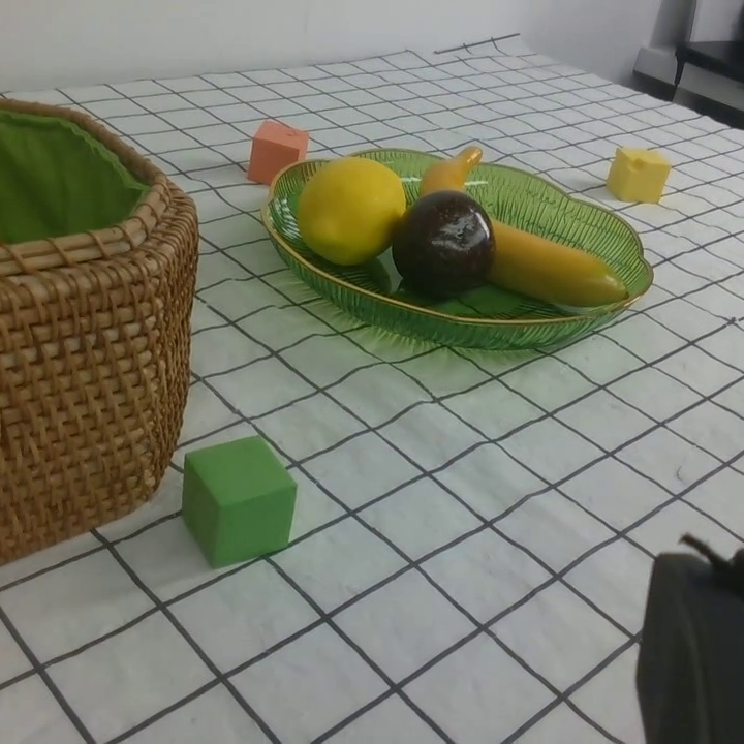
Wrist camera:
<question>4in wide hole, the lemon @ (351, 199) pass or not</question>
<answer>yes</answer>
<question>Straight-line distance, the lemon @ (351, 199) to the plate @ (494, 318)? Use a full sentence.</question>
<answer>In the real scene, the lemon @ (351, 199) and the plate @ (494, 318) are separated by 4.5in, point to point.</answer>
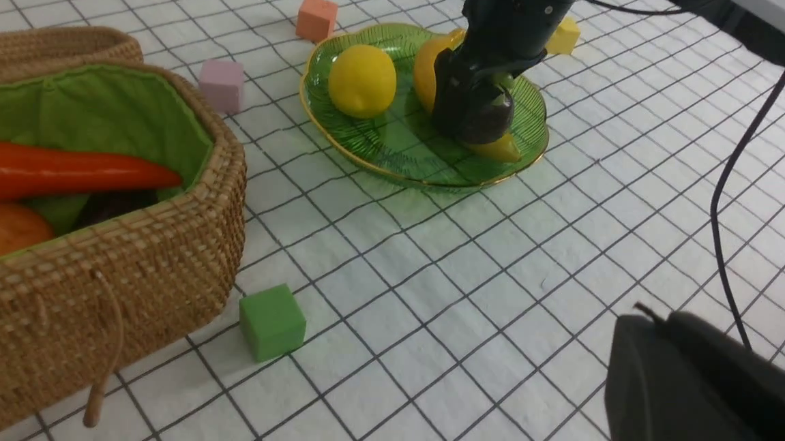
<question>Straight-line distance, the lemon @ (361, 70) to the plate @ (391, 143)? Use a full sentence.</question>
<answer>In the real scene, the lemon @ (361, 70) and the plate @ (391, 143) are separated by 3.0in, point to point.</answer>
